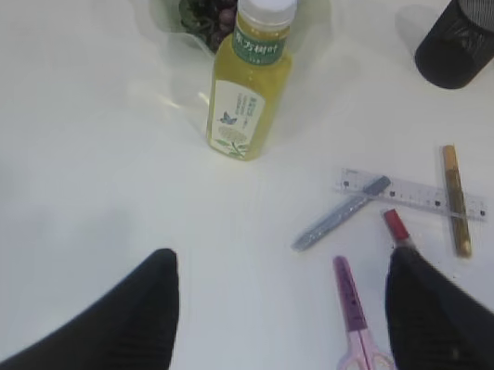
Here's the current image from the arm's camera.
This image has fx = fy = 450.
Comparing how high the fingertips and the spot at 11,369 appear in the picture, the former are higher.
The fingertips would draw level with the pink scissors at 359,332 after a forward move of 0.229 metres.
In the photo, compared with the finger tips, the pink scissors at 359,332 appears lower.
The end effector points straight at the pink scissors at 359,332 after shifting 0.072 metres right and 0.222 metres down.
